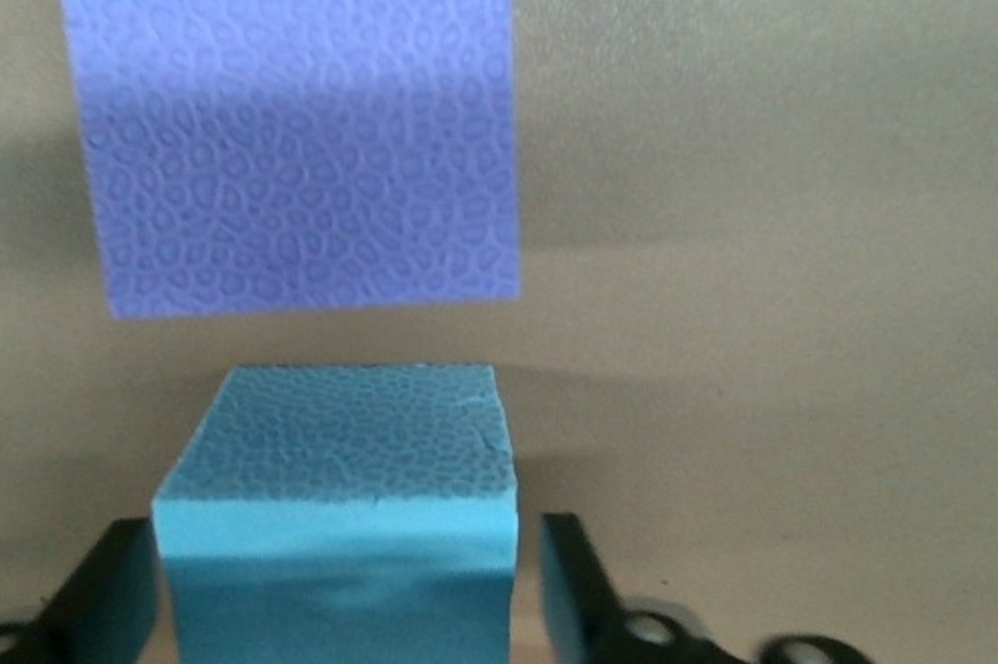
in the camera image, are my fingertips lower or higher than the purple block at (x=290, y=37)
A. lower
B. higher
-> A
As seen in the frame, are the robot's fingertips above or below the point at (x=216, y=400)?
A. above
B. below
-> B
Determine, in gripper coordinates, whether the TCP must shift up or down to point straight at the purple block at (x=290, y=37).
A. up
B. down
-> A
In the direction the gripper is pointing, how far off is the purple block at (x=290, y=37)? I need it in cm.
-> 0.6 centimetres
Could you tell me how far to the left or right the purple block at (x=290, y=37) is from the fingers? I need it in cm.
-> 1.1 centimetres to the left
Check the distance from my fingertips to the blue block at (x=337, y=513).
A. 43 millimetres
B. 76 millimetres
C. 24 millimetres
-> A
